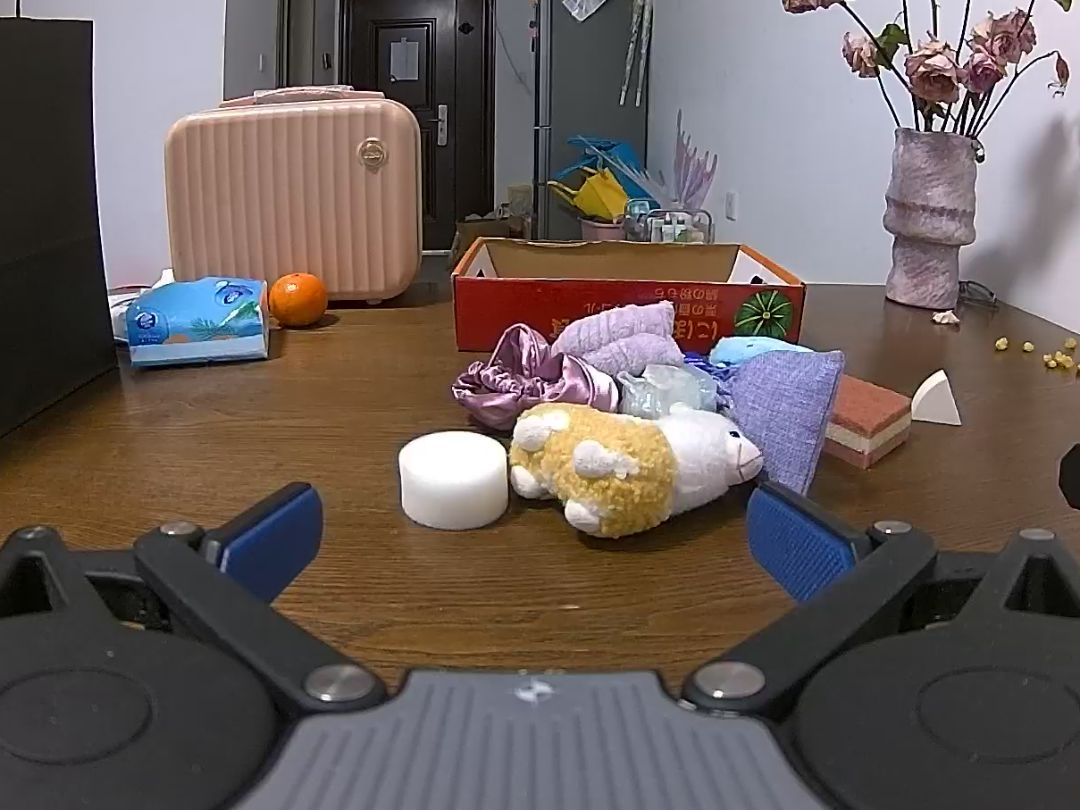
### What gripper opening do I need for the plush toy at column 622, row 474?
Just about 5.8 centimetres.

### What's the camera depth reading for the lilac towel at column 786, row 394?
Maybe 35.9 centimetres.

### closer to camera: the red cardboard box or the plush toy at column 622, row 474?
The plush toy is nearer.

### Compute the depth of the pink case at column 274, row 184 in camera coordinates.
Around 71.2 centimetres.

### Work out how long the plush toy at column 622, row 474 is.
Maybe 13.9 centimetres.

